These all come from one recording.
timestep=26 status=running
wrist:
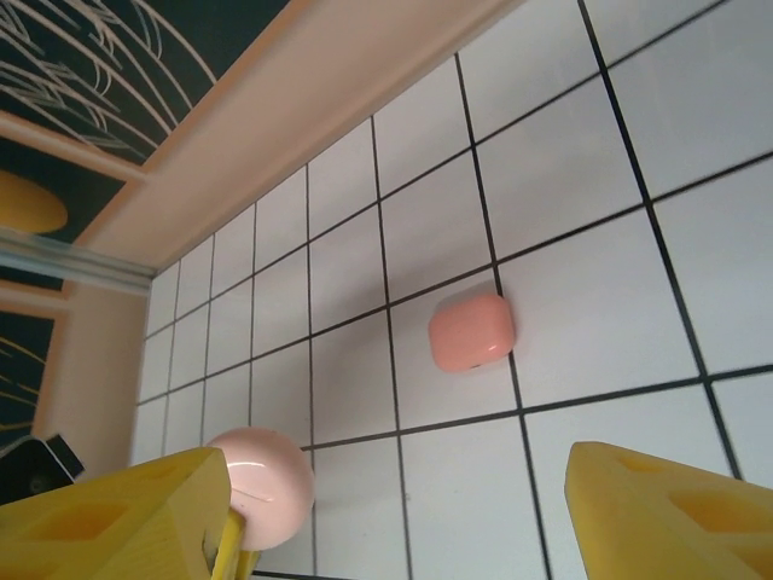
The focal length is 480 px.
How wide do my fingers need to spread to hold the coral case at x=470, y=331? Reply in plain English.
I'd estimate 2.3 inches.
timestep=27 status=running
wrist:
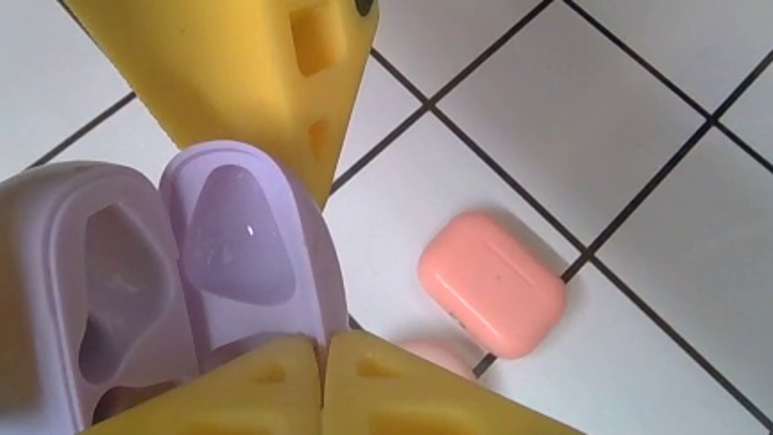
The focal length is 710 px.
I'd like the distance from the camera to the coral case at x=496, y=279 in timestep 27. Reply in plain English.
It's about 11.5 inches away.
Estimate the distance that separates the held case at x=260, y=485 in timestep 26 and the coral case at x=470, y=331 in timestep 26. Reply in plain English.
Roughly 6.7 inches in a straight line.
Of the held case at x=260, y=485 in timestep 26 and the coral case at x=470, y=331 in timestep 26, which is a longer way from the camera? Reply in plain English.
It's the coral case.
